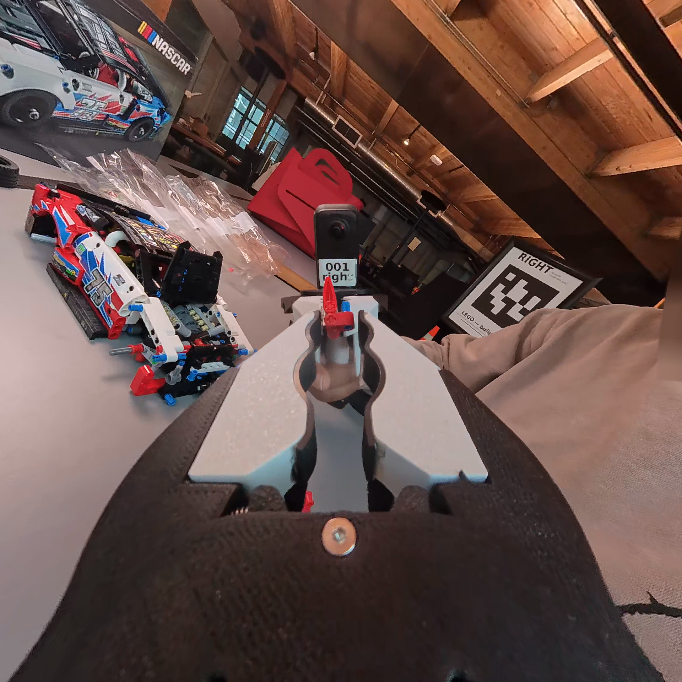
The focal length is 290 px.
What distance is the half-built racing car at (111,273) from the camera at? 237 millimetres.
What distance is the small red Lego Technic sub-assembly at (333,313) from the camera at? 149 millimetres.
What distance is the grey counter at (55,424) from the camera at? 163 millimetres.
